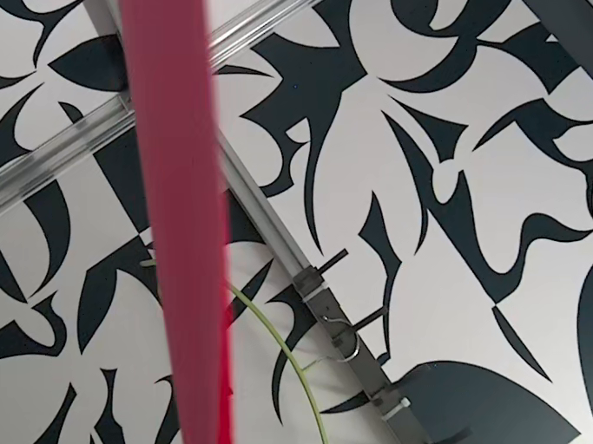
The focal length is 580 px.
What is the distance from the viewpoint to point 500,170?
0.840 m

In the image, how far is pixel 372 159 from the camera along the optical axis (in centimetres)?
82.8

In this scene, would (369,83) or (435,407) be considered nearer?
(435,407)

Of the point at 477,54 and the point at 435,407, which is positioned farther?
the point at 477,54

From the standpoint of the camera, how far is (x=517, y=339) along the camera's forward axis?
2.585 ft

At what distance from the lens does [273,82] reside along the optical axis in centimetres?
84.2

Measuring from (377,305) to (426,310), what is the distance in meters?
0.062

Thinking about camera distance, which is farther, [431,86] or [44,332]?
[431,86]

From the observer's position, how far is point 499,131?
854mm

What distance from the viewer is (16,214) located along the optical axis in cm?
76.9

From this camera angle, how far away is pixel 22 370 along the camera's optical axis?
0.737m

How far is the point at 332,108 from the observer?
0.841 meters

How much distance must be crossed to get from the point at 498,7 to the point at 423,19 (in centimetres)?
11.1

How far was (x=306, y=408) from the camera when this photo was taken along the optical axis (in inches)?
30.58

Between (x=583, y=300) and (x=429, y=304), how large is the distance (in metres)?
0.192

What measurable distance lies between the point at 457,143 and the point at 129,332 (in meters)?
0.508

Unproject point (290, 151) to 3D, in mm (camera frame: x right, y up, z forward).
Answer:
(-12, 94, 819)

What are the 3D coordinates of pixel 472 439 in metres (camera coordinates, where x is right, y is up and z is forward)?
(0.204, -0.242, 0.753)

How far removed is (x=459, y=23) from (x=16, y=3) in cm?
62.6

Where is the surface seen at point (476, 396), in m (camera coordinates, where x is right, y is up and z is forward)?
(0.212, -0.198, 0.766)

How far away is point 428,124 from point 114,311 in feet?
1.631
